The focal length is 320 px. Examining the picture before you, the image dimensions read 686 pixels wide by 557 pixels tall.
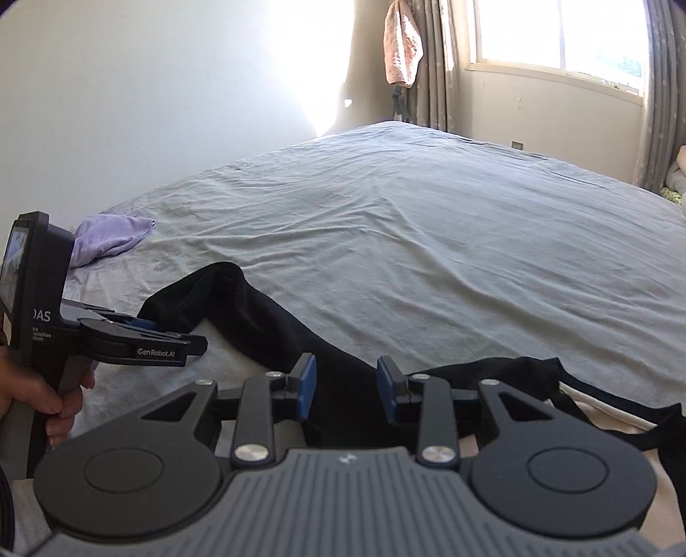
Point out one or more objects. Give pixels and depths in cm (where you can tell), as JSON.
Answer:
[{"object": "black garment", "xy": [325, 355], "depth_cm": 24.6}, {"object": "pink cloth", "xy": [403, 46], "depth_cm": 173.5}, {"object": "bright window", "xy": [557, 34]}]

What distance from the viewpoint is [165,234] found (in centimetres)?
53.8

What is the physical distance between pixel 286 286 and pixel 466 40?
8.049ft

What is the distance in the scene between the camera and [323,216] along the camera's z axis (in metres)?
0.54

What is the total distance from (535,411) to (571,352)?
10.16 inches

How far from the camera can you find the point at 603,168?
1506 millimetres

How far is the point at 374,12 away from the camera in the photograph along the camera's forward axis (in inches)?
69.22

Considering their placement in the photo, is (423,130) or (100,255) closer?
(100,255)

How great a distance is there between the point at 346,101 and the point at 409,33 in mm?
707

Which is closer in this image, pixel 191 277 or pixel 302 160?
pixel 191 277

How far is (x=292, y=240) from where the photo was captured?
0.47m

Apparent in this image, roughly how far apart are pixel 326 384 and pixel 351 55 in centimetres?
235.1

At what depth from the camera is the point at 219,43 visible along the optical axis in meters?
1.19

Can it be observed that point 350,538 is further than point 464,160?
No

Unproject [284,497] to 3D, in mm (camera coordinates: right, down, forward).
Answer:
(-10, 35, 44)

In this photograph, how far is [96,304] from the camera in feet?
1.18

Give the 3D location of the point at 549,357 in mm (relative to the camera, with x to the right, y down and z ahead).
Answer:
(195, 68, 256)

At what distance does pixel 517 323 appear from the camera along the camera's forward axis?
297mm
